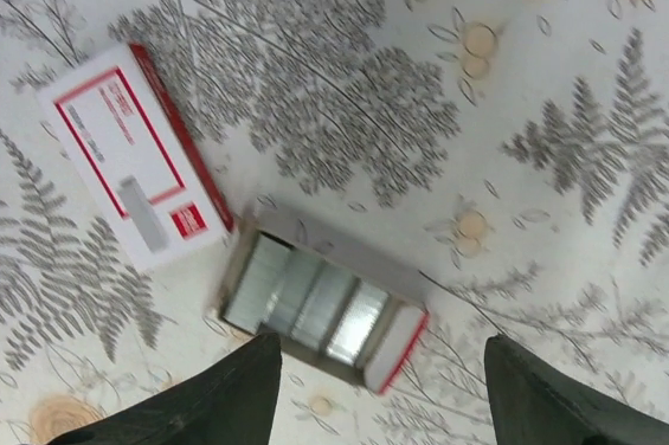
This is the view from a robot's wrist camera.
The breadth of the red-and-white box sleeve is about 0.040 metres.
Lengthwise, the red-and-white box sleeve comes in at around 0.068 metres.
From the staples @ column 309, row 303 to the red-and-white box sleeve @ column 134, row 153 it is 0.078 metres.
